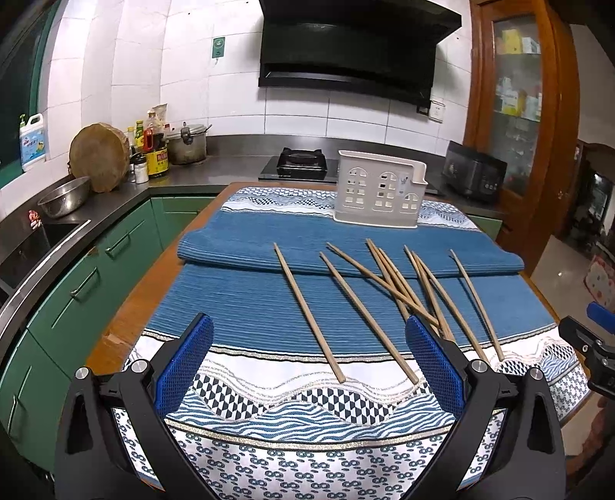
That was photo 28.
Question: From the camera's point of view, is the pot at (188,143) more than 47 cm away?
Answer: Yes

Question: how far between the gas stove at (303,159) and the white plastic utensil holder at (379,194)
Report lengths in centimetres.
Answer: 57.3 cm

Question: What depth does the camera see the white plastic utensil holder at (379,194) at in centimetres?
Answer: 45.4 cm

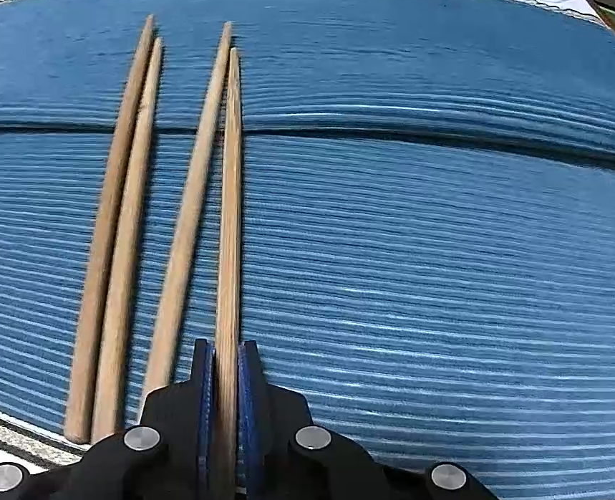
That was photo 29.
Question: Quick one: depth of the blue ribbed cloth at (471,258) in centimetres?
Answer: 15.2 cm

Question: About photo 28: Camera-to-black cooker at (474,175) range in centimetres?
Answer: 80.2 cm

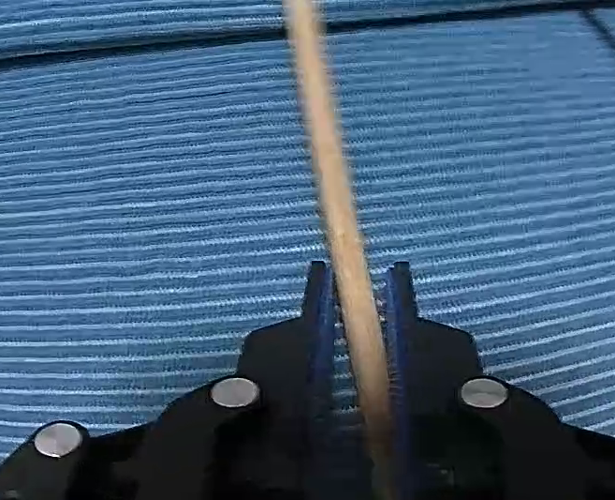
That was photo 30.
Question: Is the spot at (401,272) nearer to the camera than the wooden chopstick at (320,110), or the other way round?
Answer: The spot at (401,272)

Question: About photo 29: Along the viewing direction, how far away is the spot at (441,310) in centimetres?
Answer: 14.0 cm

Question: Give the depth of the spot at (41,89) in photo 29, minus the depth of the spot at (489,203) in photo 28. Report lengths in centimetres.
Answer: -66.6 cm

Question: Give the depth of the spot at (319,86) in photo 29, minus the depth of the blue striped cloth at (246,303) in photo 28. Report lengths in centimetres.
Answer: -10.4 cm

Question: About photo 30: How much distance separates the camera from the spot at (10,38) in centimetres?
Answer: 15.8 cm

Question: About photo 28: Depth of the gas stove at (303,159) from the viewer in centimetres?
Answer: 93.7 cm

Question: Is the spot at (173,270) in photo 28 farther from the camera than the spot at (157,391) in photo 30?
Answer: Yes

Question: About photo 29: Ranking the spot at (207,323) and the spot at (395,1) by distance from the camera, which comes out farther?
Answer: The spot at (395,1)

